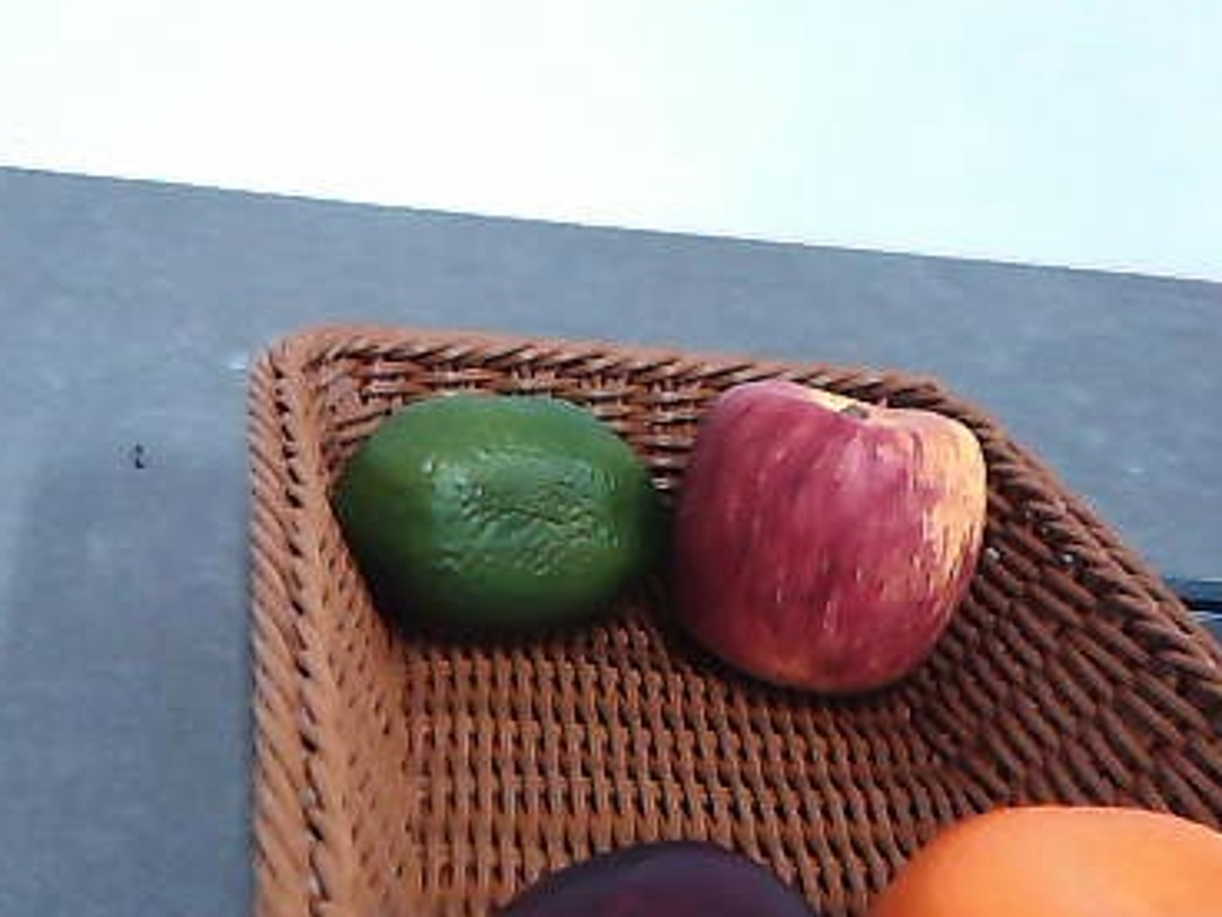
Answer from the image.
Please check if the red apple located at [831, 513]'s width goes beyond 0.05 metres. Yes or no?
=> yes
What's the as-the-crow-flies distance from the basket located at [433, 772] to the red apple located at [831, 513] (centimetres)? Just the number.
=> 10.5
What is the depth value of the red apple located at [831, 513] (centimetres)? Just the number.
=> 33.4
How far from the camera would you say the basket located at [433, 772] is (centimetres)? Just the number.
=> 32.9
